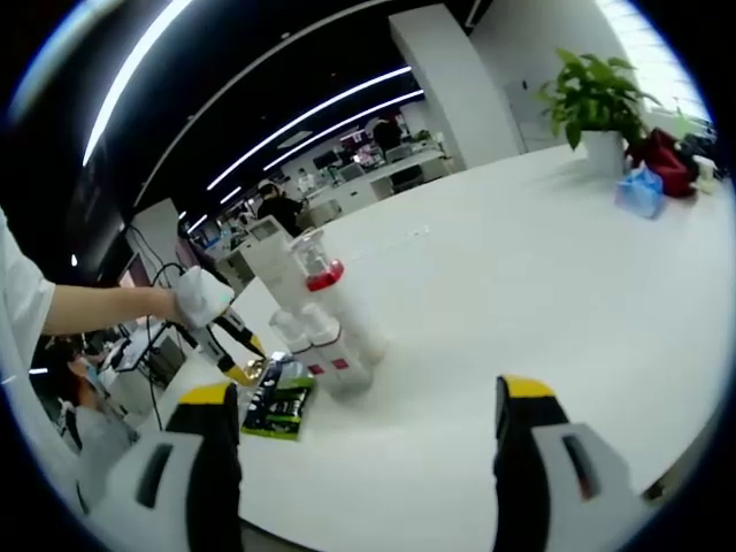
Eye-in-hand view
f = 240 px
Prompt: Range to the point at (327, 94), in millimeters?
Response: 3446

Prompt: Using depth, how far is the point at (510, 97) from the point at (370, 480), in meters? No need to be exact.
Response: 3.59

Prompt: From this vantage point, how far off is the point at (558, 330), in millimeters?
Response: 185

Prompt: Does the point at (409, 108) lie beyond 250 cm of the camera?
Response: Yes

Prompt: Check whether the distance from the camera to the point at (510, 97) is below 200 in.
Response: Yes

